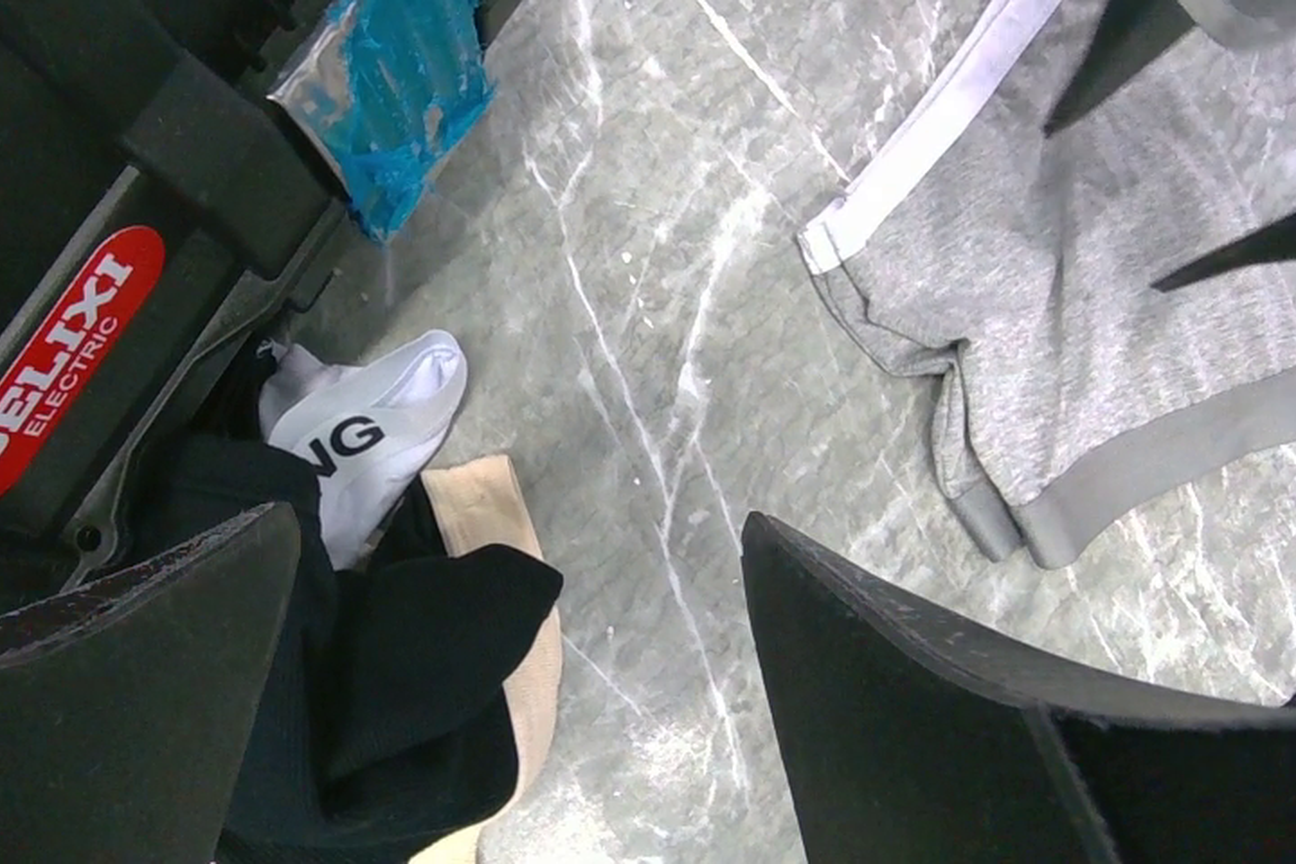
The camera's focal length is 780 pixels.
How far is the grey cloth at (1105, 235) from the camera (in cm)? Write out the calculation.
Real size ≈ 19.6 cm
Edges: (1008, 77), (1242, 455)
Size in pixels = sqrt((1242 - 1008)^2 + (455 - 77)^2) = 445 px
Depth = focal length * real size / size in pixels = 780 * 19.6 / 445 = 34.4 cm
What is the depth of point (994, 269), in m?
0.339
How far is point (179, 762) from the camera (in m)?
0.103
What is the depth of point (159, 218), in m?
0.184
